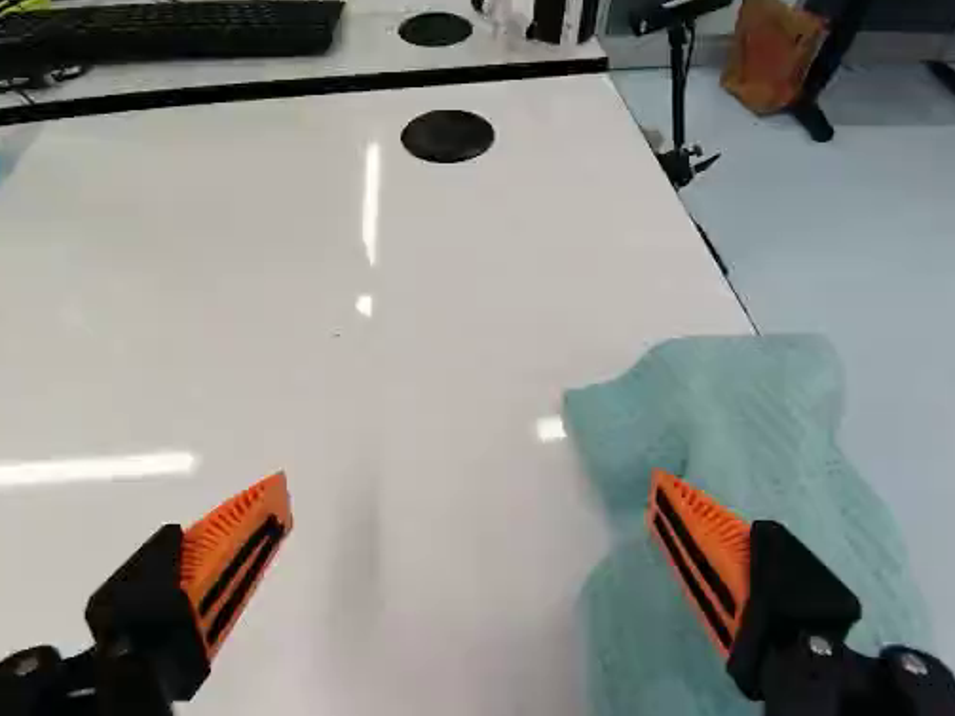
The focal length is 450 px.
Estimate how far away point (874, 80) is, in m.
2.039
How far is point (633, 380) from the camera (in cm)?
27.0
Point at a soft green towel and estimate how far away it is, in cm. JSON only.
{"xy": [735, 414], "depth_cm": 22.3}
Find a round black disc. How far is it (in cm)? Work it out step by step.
Pixel: (449, 135)
Endpoints: (401, 136), (494, 136)
Apparent span = 494 − 401 = 93 px
Physical span ≈ 9.0 cm
Distance from the camera = focal length × physical span / apparent span = 450 × 9.0 / 93 = 43.5 cm
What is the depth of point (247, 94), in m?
0.480
